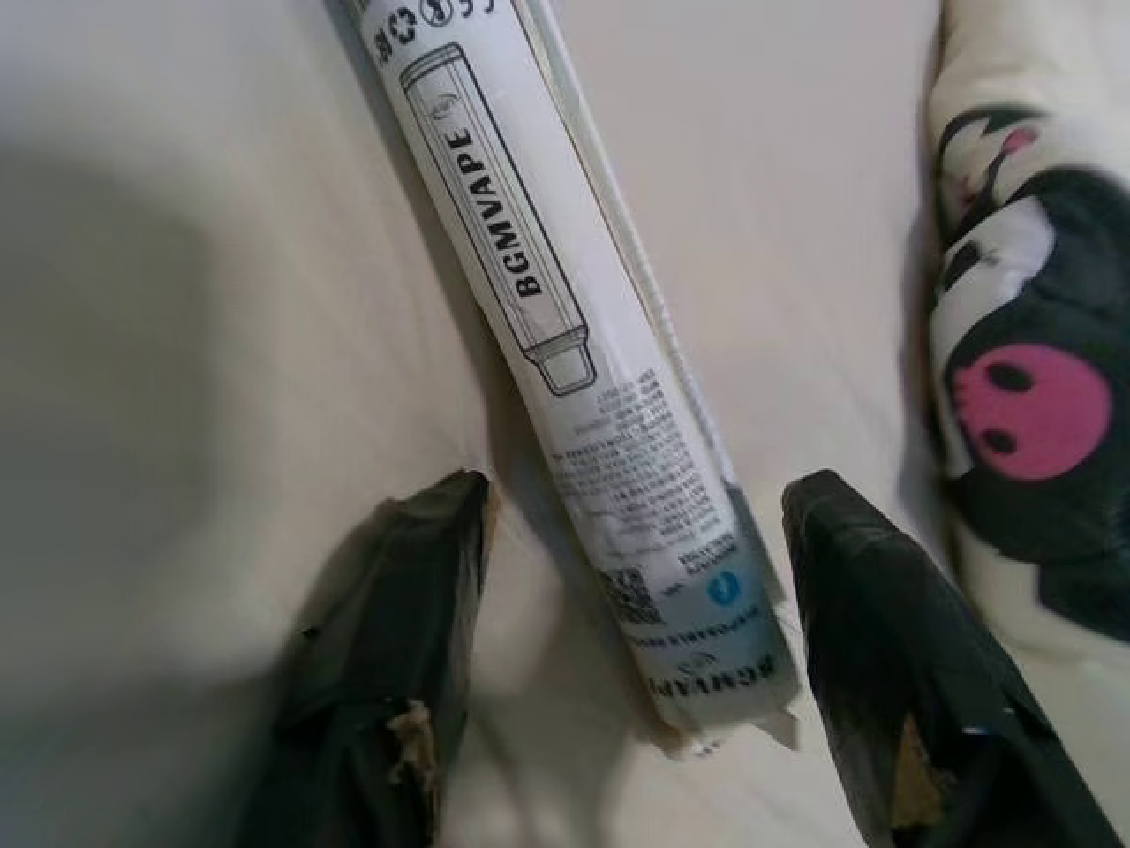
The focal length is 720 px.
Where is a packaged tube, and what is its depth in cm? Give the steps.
Pixel: (565, 355)
Edge pixels: (518, 385), (668, 319)
Span in pixels = sqrt((668 - 518)**2 + (385 - 319)**2) = 164 px
Physical span ~ 2.3 cm
Distance = focal length * physical span / span in pixels = 720 * 2.3 / 164 = 10.1 cm
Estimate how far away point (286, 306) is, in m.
0.088
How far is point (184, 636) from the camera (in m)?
0.075
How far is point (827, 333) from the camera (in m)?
0.172
